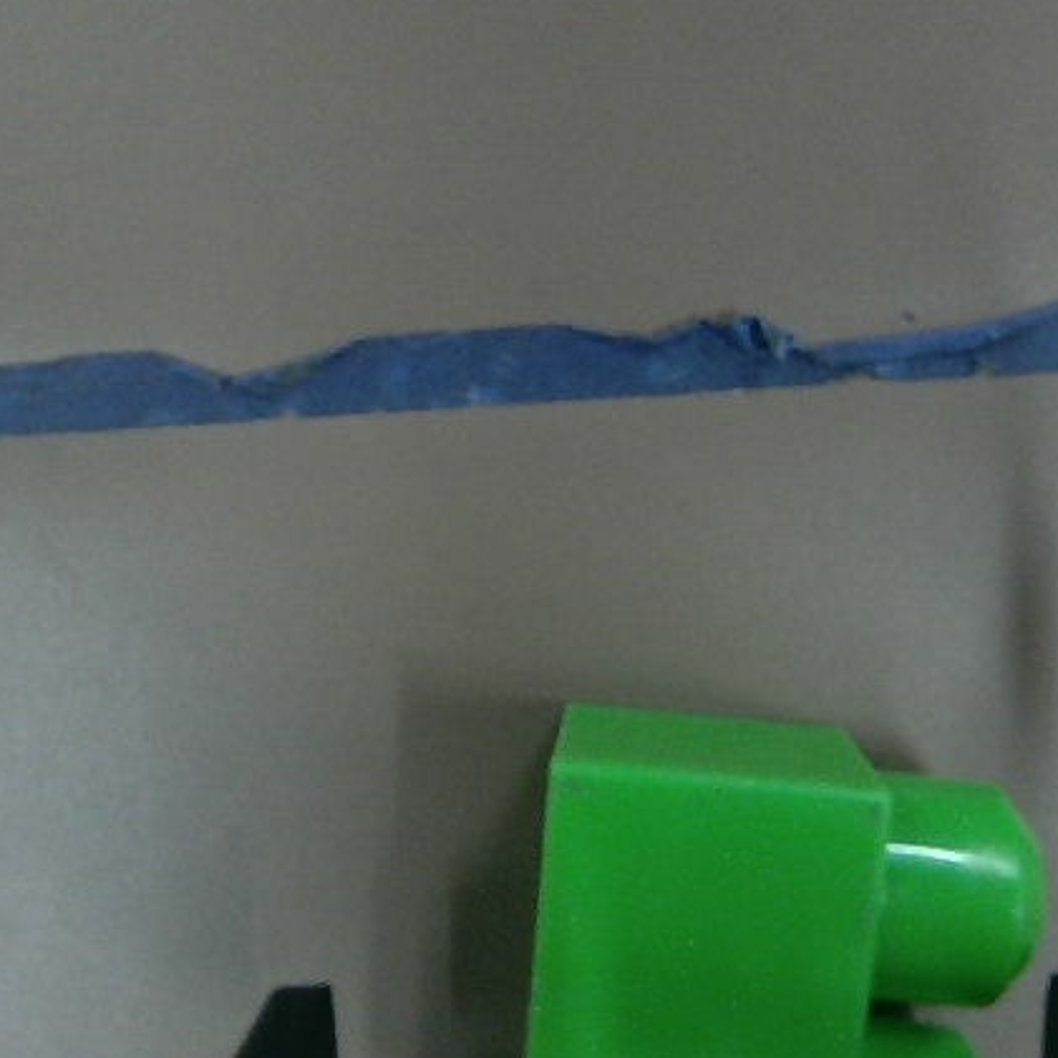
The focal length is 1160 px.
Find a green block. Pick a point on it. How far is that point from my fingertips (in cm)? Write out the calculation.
Where the fingertips would meet: at (686, 1017), depth ≈ 16.0 cm
Green block: at (746, 887), depth ≈ 12.6 cm
Ahead = object depth - fingertip depth = 12.6 - 16.0 = -3.4 cm
Right of the fingertips ≈ 0.4 cm
Down from the fingertips ≈ -2.7 cm
Distance = sqrt(ahead^2 + right^2 + down^2) = sqrt((-3.4)^2 + 0.4^2 + (-2.7)^2) = 4.4 cm
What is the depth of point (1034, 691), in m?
0.157
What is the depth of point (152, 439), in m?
0.157
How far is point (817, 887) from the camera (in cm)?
12.6
